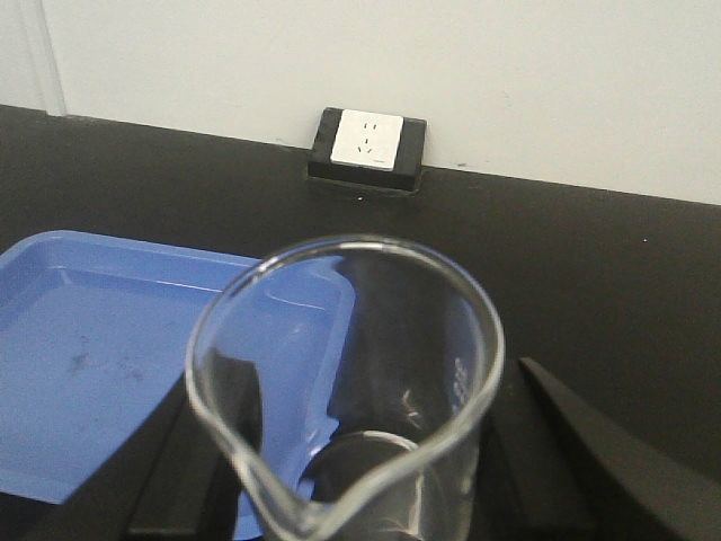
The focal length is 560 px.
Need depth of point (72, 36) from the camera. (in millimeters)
831 mm
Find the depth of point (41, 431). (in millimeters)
398 mm
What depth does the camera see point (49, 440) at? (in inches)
15.4 in
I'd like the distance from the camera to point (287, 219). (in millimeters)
668 mm
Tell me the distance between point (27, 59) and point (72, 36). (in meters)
0.094 m
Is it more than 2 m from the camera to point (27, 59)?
no
